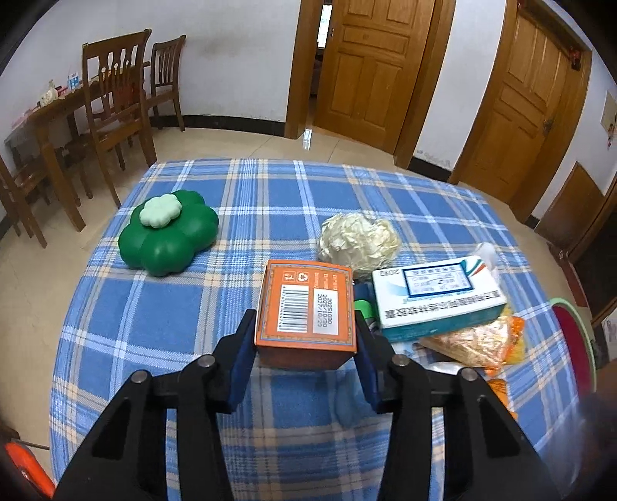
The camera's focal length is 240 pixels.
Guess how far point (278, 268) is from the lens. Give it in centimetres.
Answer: approximately 11.2 centimeters
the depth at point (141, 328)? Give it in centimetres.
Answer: approximately 13.8 centimeters
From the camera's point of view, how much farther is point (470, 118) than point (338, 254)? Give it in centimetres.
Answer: approximately 99.5 centimeters
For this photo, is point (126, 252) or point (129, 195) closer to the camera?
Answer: point (126, 252)
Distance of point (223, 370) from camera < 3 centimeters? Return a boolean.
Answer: false
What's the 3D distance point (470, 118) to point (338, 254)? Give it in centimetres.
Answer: approximately 178.5 centimeters
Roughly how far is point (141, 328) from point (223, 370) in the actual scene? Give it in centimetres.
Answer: approximately 11.6 centimeters
